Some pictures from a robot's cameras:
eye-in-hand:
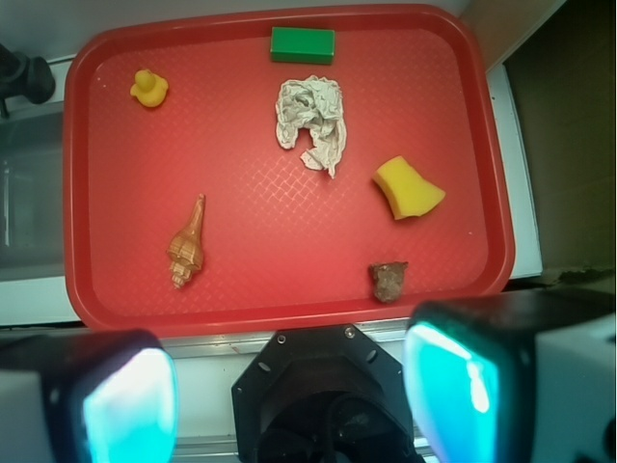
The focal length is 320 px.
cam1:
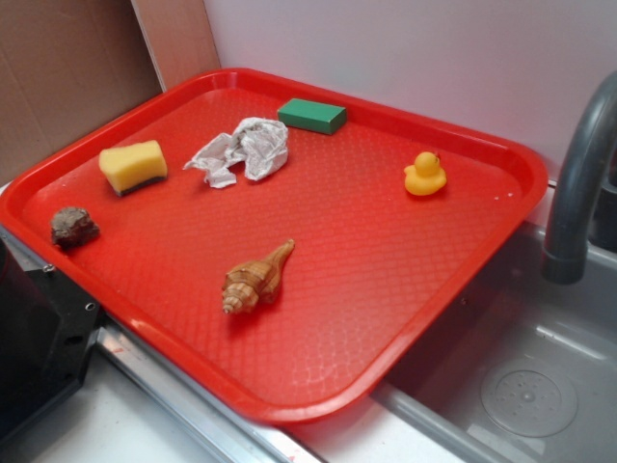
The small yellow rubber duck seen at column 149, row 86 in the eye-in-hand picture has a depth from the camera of 30.3 cm.
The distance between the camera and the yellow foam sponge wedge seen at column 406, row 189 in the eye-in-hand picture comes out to 29.6 cm.
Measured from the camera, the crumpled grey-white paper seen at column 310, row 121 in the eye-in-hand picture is 30.9 cm away.
